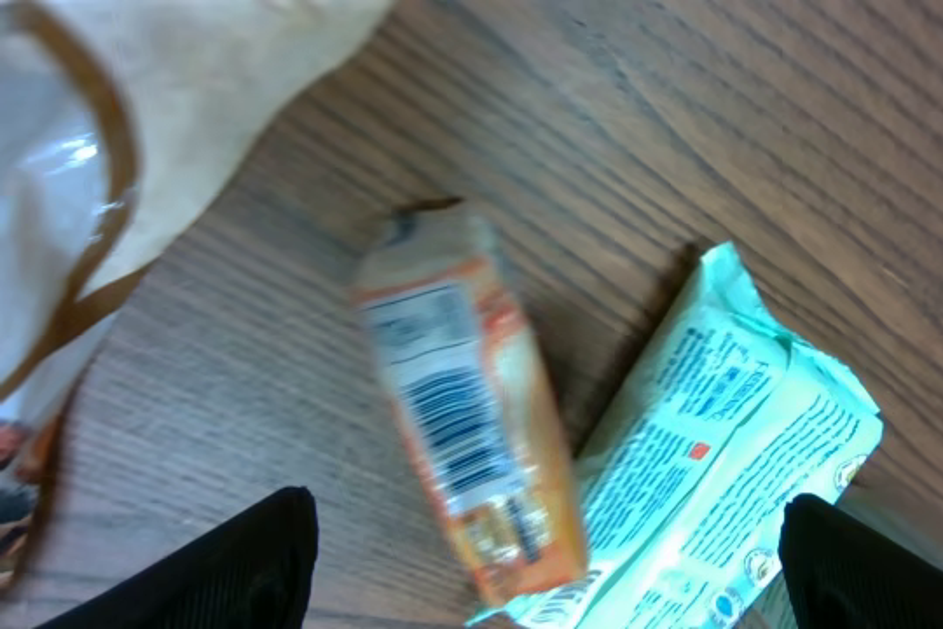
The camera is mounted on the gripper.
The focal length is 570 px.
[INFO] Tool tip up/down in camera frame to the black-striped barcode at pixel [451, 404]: up
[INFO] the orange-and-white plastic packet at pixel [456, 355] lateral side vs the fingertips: left
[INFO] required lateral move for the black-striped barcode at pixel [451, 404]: left
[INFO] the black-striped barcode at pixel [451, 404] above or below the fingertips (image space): above
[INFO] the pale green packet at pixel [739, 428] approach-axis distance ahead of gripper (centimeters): 5.1
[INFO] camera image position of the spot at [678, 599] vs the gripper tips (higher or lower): lower
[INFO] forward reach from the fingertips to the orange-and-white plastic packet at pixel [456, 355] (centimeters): 1.0
